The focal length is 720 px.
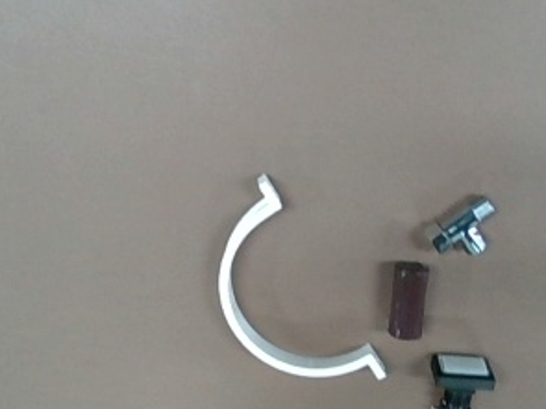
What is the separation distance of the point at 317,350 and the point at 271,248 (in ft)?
0.33

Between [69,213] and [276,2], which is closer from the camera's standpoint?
[276,2]

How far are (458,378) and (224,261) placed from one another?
0.716 feet

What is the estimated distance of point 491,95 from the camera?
22.57 inches

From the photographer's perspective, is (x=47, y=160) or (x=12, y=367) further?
(x=12, y=367)

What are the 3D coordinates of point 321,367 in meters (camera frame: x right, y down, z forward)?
(0.042, 0.139, 0.615)

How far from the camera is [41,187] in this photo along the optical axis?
0.61m

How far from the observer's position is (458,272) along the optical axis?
0.61 m

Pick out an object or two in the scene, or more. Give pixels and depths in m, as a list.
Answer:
- white curved clip [230, 287]: 0.604 m

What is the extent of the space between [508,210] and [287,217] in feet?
0.61

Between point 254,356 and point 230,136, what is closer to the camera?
point 230,136

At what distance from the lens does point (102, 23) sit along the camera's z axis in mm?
574

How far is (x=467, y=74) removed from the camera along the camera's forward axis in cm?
57.1

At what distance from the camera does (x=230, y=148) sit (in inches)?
23.32

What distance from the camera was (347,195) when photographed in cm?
59.7

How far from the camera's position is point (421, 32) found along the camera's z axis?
56.5cm

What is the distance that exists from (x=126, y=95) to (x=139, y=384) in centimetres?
25.3

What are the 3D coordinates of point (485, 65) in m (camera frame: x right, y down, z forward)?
(0.172, -0.112, 0.568)
